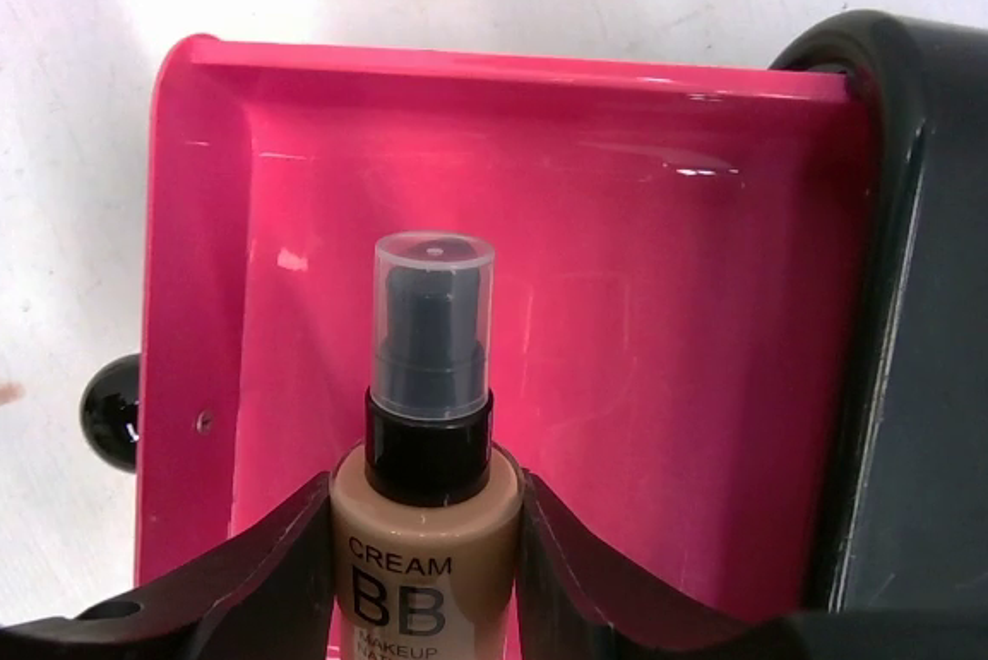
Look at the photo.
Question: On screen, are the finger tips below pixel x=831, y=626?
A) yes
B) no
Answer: B

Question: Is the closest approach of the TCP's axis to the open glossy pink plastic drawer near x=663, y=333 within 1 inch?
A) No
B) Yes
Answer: A

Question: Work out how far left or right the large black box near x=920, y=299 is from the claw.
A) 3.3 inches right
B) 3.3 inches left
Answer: A

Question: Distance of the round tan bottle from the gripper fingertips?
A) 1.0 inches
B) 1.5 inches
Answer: B

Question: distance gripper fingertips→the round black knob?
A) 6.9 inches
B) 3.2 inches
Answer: B

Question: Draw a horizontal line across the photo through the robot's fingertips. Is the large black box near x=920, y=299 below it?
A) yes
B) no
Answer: B

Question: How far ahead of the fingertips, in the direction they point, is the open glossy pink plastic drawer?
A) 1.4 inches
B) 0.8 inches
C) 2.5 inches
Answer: A

